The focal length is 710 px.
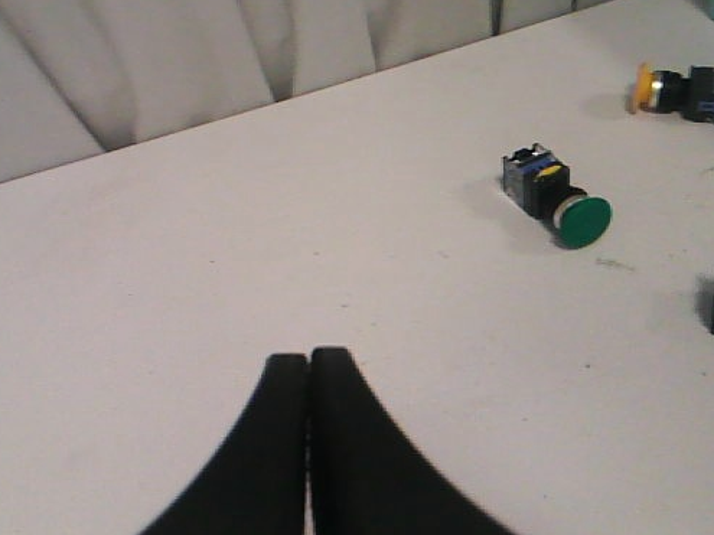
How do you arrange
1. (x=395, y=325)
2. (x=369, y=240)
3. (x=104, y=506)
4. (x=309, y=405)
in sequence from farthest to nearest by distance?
(x=369, y=240) → (x=395, y=325) → (x=104, y=506) → (x=309, y=405)

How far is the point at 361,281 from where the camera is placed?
0.49 meters

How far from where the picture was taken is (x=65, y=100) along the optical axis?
596 mm

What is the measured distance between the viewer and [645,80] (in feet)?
1.77

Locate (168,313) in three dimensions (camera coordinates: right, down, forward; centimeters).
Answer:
(-13.2, 3.2, 49.5)

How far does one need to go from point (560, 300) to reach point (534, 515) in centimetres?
13.8

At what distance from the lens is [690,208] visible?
48.3 centimetres

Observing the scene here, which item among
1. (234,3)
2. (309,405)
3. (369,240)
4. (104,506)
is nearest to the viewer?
(309,405)

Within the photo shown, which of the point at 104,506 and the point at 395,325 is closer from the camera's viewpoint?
the point at 104,506

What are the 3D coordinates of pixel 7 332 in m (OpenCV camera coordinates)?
(-0.251, 0.046, 0.506)

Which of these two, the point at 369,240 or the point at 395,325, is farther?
the point at 369,240

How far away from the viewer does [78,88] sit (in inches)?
23.24

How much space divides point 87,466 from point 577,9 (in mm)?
579

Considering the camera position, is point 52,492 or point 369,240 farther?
point 369,240

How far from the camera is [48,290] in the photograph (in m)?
0.53

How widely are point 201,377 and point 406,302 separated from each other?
140 mm

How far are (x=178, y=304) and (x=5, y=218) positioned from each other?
0.22 meters

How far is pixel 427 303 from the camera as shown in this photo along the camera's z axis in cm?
46.4

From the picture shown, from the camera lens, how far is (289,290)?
0.49 m

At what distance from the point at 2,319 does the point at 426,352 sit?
1.026 ft

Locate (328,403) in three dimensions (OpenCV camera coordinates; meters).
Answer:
(-0.004, 0.018, 0.095)

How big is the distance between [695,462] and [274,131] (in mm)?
413

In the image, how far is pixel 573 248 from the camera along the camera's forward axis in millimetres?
475
